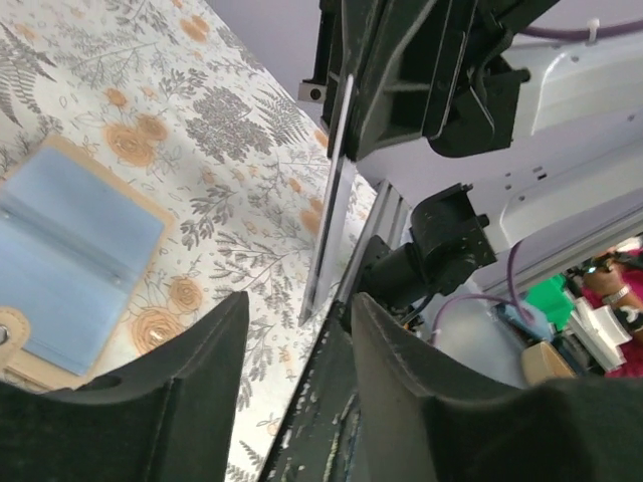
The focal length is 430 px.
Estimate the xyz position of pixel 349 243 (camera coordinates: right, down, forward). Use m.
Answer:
(0.034, 0.003, 0.550)

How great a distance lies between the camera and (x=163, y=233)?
330 mm

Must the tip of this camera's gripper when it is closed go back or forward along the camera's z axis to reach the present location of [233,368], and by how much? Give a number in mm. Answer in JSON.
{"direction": "back", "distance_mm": 42}

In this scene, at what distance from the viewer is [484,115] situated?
30.2 cm

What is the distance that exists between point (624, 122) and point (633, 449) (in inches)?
18.30

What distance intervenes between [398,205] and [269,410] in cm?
51.2

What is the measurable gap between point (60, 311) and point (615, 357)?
1.45 m

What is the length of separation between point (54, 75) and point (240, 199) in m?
0.19

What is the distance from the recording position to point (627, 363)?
1313mm

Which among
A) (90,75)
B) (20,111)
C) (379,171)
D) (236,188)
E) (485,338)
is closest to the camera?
(20,111)

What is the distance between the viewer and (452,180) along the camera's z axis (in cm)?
76.4

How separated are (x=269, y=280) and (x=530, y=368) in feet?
1.77

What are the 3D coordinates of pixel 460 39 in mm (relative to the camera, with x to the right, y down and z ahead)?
(65, -95, 205)

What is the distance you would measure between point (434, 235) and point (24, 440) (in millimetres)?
426

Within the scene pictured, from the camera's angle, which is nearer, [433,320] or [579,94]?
[579,94]

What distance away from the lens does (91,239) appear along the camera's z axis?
0.27 metres

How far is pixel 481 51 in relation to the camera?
286 mm

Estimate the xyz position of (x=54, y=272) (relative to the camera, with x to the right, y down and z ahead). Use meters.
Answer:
(-0.156, 0.018, 0.245)

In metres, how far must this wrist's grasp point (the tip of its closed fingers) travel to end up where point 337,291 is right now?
0.32

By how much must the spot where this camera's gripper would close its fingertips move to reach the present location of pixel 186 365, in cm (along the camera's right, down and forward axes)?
(-1.9, 0.4, -6.7)

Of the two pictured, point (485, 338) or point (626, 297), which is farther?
point (626, 297)

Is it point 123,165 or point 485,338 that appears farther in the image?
point 485,338

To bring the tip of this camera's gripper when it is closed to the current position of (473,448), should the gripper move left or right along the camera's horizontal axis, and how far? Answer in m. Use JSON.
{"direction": "right", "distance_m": 0.024}

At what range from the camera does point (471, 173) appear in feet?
2.46

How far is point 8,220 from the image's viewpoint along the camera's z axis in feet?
0.78

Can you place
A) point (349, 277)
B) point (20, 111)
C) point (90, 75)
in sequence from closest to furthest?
point (20, 111) < point (90, 75) < point (349, 277)

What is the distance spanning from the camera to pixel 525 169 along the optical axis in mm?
423
